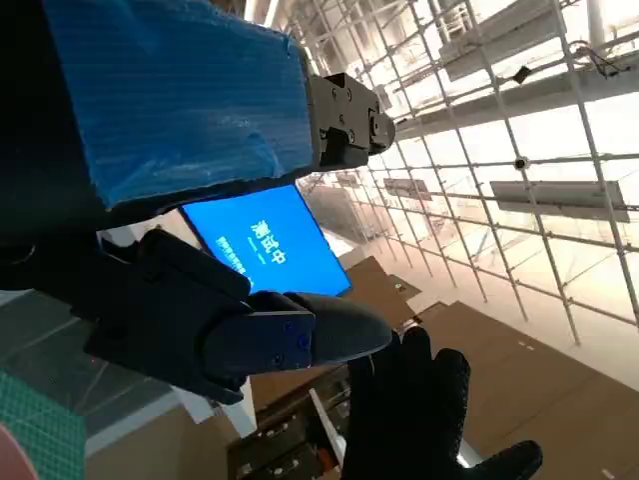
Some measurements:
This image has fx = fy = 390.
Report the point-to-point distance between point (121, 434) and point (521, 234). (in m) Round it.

3.3

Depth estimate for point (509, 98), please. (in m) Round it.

2.5

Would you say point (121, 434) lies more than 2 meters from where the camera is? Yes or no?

no

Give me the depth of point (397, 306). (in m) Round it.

4.1

